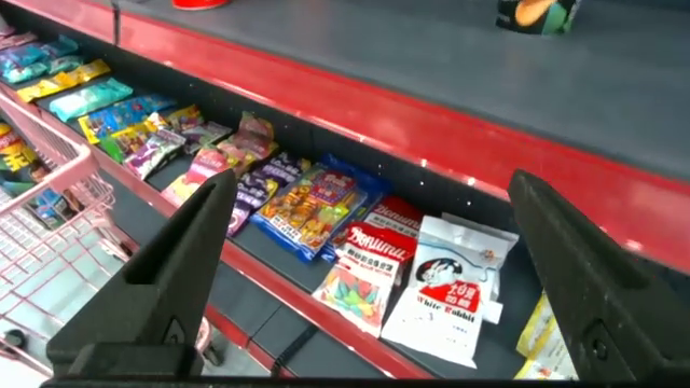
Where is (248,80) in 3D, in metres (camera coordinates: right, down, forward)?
(-0.089, -0.104, 0.322)

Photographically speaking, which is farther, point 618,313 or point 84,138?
point 84,138

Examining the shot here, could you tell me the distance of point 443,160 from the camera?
24.1cm

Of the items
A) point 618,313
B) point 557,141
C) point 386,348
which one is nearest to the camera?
point 618,313

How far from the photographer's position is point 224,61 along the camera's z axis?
334 mm

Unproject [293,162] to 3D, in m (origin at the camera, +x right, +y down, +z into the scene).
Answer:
(-0.121, -0.075, 0.820)

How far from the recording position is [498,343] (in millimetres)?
538

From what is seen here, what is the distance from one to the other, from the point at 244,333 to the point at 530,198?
1012mm

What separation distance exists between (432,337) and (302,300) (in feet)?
0.728

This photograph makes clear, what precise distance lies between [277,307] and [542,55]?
0.924 m

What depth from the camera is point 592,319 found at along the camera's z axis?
0.082 metres

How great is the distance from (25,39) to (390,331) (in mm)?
1827

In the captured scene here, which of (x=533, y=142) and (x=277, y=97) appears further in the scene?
(x=277, y=97)

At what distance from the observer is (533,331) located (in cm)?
53.7

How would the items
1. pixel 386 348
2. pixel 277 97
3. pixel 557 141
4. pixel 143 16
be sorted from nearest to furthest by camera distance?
pixel 557 141
pixel 277 97
pixel 143 16
pixel 386 348

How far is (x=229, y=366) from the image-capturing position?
1013 millimetres

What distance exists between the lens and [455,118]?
9.03 inches

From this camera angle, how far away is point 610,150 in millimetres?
193

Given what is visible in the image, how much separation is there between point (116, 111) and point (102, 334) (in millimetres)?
1114

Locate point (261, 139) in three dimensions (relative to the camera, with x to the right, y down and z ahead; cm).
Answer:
(-21.7, -14.1, 90.6)

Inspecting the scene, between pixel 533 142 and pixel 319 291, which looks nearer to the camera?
pixel 533 142

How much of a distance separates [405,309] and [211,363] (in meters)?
0.739

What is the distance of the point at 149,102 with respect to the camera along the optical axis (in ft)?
3.416
